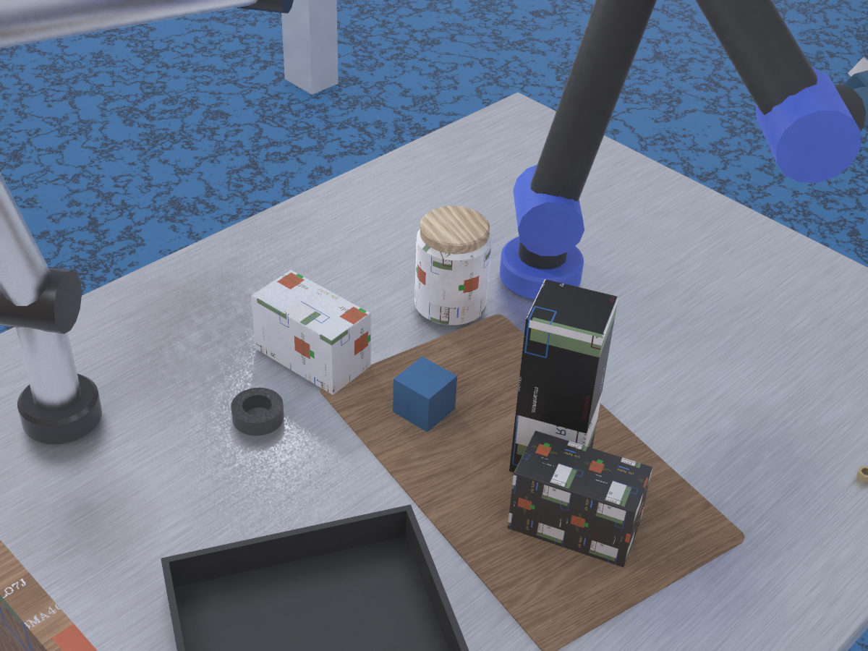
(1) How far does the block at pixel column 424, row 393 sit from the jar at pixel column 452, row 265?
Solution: About 0.6 ft
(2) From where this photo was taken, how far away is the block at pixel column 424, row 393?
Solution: About 4.1 ft
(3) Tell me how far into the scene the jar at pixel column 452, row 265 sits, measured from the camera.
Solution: About 4.5 ft
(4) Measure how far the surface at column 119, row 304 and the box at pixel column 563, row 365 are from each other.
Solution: About 2.0 ft
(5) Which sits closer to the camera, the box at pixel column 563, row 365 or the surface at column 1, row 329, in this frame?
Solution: The box at pixel column 563, row 365
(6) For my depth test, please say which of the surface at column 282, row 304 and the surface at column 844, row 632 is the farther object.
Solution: The surface at column 282, row 304
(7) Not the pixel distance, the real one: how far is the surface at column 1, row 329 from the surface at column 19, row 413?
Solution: About 5.3 ft
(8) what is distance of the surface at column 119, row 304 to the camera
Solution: About 4.7 ft
